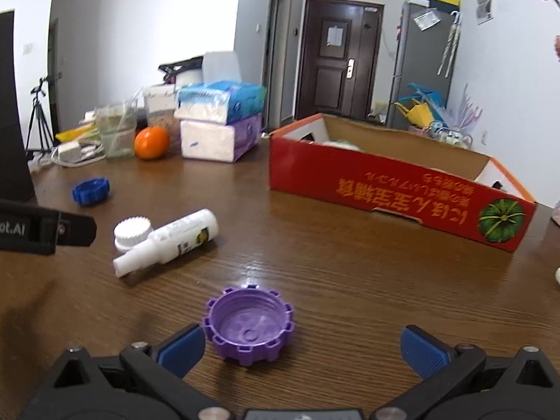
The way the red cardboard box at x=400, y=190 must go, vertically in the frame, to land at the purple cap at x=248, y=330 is down.
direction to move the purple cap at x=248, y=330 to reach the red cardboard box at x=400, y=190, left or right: right
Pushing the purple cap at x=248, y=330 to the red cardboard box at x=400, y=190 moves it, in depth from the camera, farther
